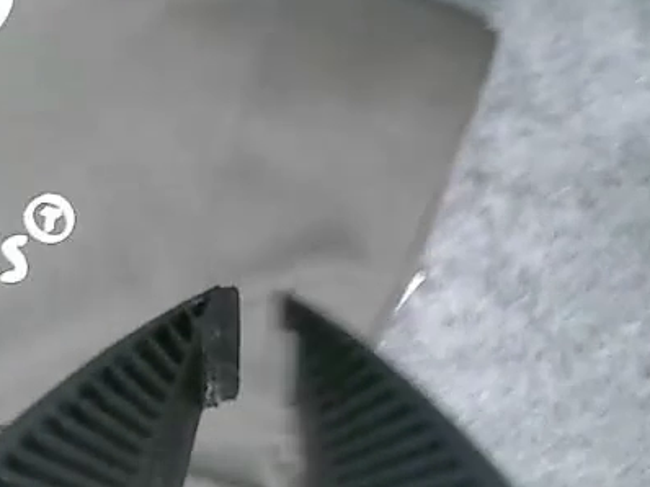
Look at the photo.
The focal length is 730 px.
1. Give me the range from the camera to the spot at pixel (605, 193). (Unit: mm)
192 mm
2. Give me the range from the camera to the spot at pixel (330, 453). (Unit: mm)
96 mm
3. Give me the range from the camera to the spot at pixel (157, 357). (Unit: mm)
112 mm
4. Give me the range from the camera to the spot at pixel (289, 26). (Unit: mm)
156 mm
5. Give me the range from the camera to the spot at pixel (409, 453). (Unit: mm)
95 mm
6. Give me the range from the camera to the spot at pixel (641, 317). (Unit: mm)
212 mm
